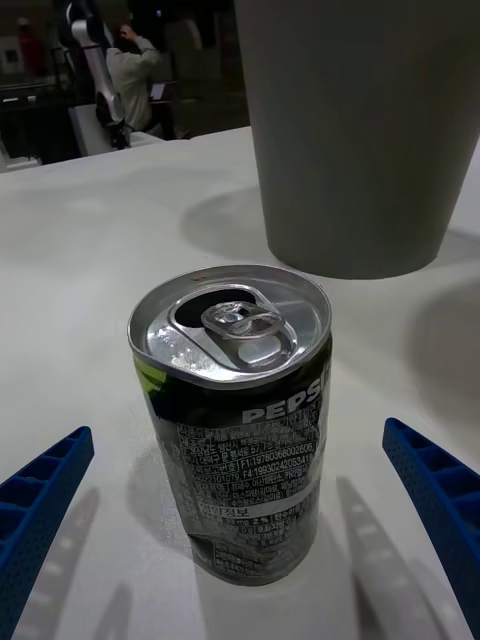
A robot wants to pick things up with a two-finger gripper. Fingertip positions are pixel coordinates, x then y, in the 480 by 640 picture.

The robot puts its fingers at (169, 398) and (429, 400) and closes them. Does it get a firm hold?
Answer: No

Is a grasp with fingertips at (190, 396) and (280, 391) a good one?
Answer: No

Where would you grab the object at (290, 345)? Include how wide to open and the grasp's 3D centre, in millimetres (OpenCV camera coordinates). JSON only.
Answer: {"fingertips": [[111, 405], [357, 382]], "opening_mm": 73, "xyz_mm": [0, 21, 116]}

